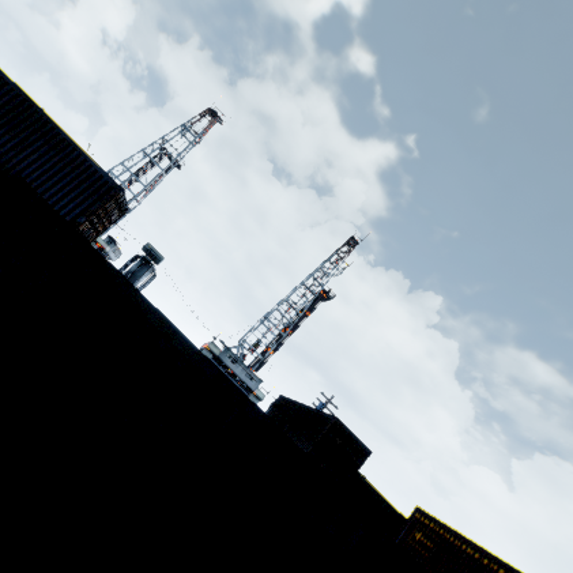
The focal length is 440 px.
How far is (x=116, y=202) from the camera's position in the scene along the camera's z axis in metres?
18.2

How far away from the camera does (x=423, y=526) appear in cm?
2327

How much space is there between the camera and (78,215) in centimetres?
1710

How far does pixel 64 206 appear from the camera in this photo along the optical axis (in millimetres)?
17025

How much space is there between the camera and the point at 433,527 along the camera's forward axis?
2266 cm

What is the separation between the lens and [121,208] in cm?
1928
